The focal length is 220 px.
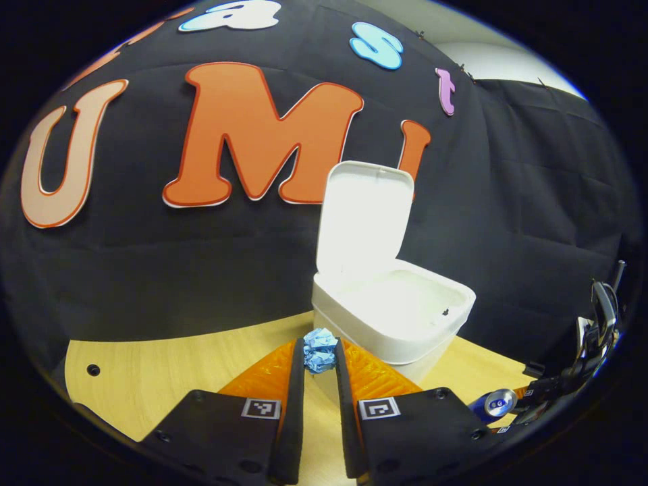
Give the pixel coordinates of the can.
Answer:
[495,403]

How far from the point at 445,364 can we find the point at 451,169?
0.705 m

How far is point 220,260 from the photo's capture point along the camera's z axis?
1.292 ft

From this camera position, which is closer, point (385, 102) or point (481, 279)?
point (385, 102)

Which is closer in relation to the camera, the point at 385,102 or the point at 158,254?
the point at 158,254

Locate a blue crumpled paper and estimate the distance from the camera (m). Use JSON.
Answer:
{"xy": [319, 349], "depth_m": 0.130}

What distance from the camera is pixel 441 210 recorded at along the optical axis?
26.43 inches

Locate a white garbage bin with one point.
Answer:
[393, 324]

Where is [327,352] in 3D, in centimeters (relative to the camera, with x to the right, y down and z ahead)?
(0.2, 8.3, 12.8)

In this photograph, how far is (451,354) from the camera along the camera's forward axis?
0.447 m

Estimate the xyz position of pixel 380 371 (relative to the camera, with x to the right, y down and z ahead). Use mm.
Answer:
(30, 76, 92)

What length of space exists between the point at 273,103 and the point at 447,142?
627mm

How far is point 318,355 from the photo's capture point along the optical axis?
0.405 ft

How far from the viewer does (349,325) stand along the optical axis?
9.14 inches

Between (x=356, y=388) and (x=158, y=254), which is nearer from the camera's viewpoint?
(x=356, y=388)

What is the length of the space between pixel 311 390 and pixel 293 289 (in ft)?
0.946

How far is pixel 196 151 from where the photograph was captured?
0.278 metres

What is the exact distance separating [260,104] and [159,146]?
18.7 centimetres

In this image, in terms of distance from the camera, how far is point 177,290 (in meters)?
0.358

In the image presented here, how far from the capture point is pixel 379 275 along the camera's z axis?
0.375 m
